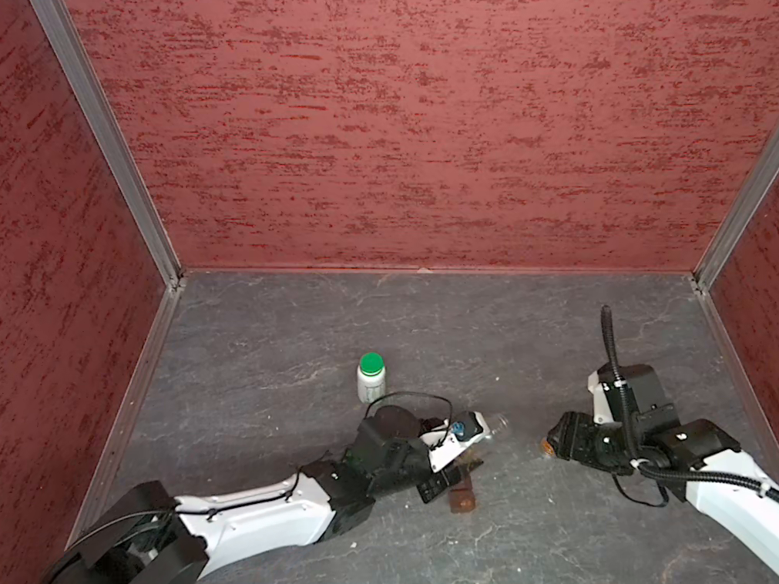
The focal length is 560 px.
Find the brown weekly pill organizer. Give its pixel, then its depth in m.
(461, 497), 0.901 m
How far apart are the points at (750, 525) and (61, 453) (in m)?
0.957
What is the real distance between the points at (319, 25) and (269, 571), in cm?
83.5
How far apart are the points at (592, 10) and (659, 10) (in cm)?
10.1
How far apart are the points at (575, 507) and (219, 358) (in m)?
0.714
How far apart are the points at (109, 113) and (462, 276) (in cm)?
74.0
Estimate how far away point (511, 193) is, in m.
1.096
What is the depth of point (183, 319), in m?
1.170
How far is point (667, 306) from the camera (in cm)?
118.3
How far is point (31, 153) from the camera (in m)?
0.823
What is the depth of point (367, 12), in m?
0.838
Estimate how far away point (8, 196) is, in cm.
77.4
